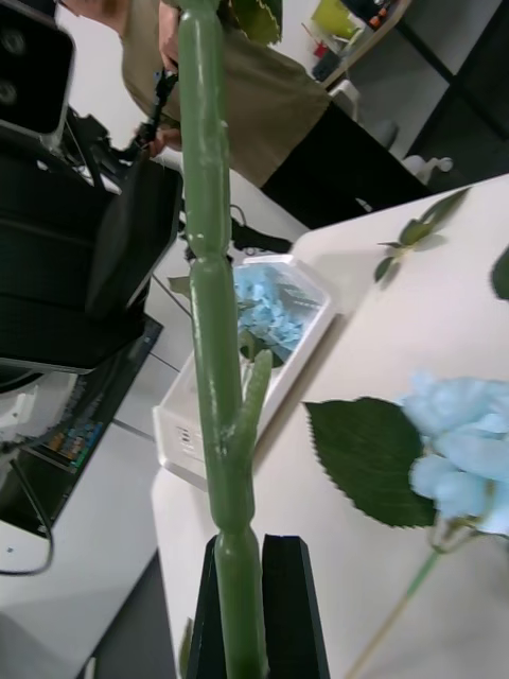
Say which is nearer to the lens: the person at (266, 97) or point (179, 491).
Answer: point (179, 491)
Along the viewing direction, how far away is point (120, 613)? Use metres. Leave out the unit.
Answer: 2.64
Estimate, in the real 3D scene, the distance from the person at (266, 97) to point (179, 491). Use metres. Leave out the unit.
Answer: 0.97
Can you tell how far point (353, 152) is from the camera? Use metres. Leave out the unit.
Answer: 1.12
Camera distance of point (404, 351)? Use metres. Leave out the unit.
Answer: 0.47
